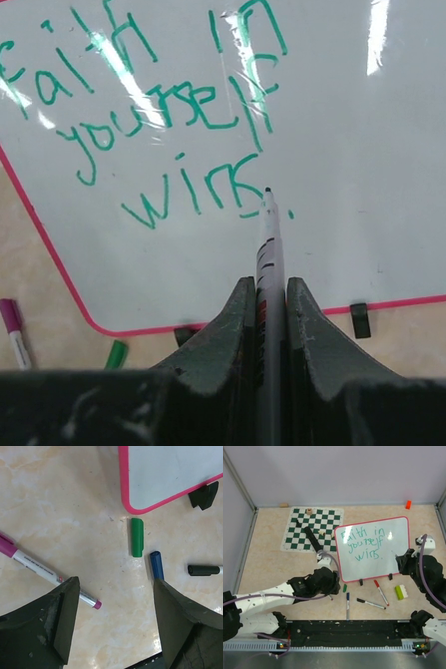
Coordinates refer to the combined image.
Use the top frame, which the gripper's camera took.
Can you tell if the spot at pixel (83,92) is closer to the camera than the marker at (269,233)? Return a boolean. False
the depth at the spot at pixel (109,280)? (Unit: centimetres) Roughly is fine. Approximately 39 centimetres.
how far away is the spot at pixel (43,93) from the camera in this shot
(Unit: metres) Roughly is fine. Approximately 0.32 metres.
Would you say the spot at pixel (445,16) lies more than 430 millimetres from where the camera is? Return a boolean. False
